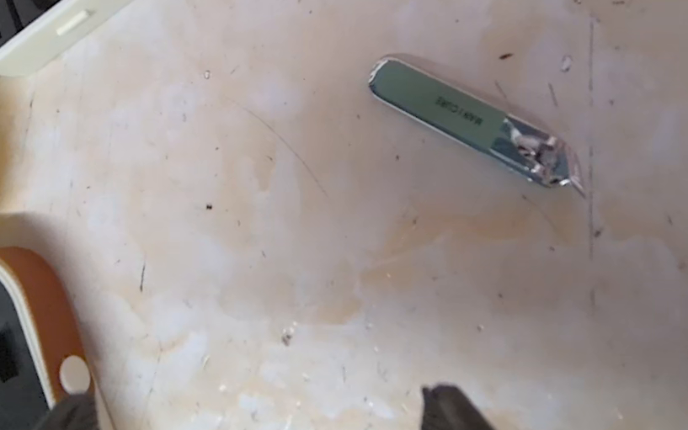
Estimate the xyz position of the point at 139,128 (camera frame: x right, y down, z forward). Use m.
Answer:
(-0.072, -0.028, 0.189)

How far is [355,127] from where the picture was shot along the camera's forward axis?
6.87 inches

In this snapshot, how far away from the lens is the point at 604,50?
161 mm

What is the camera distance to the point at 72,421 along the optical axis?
9.0 cm

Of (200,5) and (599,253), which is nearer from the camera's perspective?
(599,253)

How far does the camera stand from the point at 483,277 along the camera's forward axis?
0.168 meters

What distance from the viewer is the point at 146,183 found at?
0.618 feet

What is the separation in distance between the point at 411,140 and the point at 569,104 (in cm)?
4.2

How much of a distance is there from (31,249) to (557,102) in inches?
7.11

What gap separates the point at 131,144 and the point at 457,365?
12.1 cm

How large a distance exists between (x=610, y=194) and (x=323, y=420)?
9.8 cm

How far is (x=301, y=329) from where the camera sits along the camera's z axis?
17.8cm

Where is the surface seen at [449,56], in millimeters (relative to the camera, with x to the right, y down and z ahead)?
(30, -44, 169)

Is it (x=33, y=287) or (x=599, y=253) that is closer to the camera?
(x=599, y=253)

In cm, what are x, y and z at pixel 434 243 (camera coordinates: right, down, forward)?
(2.4, 0.6, 17.1)

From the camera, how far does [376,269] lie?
17.4 cm

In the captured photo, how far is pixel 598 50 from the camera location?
16.2 cm

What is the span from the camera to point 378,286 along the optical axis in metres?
0.174

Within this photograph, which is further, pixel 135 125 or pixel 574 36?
pixel 135 125

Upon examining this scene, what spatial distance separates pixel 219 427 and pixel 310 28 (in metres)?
0.120

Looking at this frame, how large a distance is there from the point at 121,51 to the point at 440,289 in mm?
130
